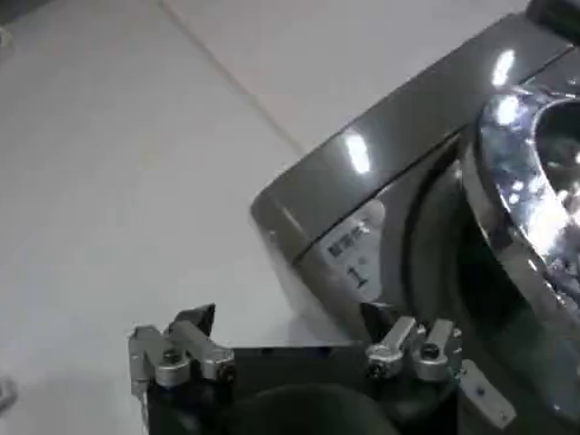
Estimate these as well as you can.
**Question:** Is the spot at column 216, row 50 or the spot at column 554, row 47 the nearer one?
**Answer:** spot at column 554, row 47

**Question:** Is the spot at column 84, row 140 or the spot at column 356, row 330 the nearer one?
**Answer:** spot at column 356, row 330

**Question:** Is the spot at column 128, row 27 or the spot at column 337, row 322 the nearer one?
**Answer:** spot at column 337, row 322

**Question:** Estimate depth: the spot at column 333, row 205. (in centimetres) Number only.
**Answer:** 65.2

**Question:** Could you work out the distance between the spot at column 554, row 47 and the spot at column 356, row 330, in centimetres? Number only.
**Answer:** 63.7

